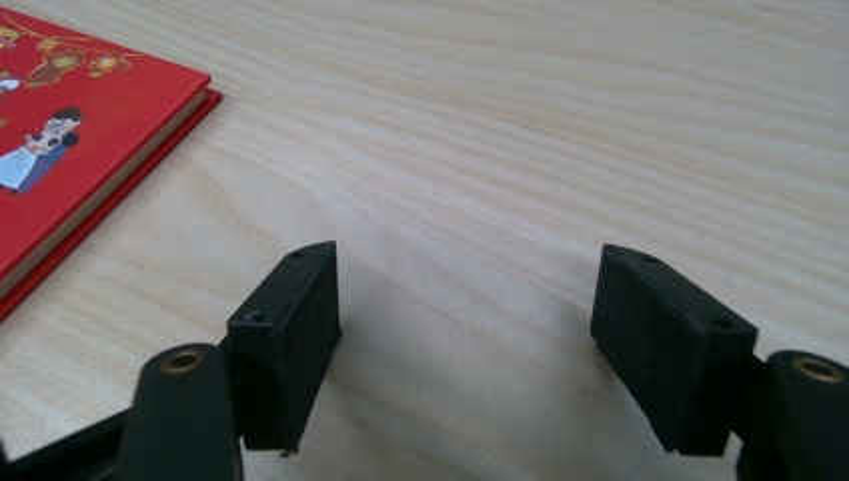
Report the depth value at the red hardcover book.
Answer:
Somewhere near 0.128 meters.
